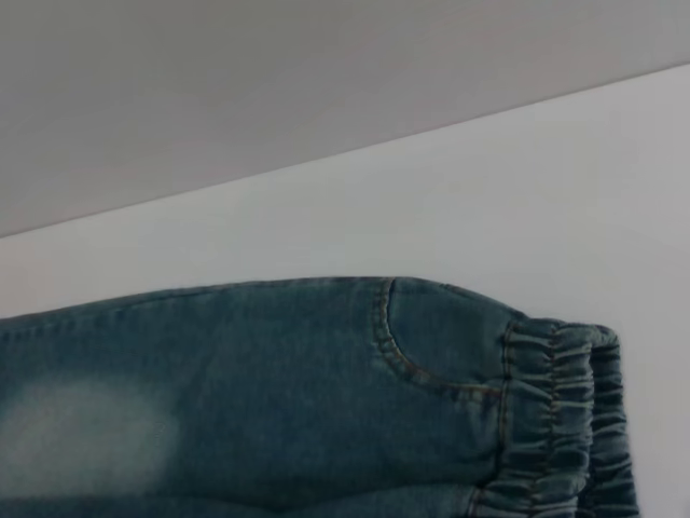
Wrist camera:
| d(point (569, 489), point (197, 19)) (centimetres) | 33.4 |
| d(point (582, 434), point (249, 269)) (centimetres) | 26.0 |
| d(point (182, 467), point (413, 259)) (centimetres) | 18.7 |
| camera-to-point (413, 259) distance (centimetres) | 41.9 |
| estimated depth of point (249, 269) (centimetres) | 47.1 |
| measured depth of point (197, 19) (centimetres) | 40.6 |
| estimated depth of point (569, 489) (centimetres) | 28.2 |
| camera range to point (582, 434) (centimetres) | 29.5 |
